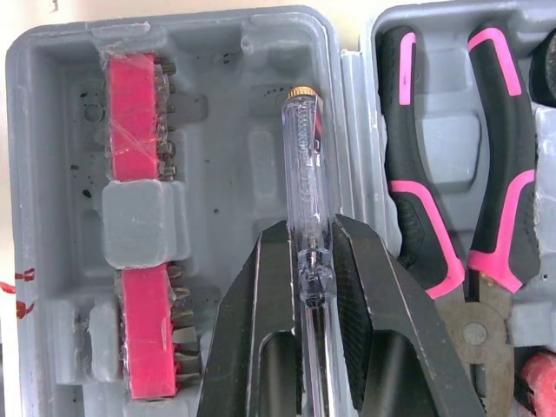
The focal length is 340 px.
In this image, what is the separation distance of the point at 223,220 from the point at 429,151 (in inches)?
3.20

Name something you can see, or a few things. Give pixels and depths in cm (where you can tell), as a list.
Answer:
- clear tester pen (301, 148)
- pliers (506, 113): 11.5 cm

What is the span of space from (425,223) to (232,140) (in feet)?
0.247

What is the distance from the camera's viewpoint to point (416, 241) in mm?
113

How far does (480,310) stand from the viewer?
115 millimetres

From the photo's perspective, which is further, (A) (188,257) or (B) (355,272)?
(A) (188,257)

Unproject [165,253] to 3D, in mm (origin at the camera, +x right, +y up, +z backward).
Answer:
(-39, -16, -119)

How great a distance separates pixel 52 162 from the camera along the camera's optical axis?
0.408ft

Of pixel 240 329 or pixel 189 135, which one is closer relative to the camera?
pixel 240 329

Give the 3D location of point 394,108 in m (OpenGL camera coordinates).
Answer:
(0.040, 0.034, -0.115)

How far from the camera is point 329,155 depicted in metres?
0.114

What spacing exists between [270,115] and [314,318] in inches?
2.97

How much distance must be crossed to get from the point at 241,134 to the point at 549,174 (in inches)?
4.44

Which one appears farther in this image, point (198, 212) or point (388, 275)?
point (198, 212)

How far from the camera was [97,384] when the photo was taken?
121mm

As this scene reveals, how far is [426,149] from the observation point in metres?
0.127

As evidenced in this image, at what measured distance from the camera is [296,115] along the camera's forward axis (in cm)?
10.1

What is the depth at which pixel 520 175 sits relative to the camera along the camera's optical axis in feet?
0.369
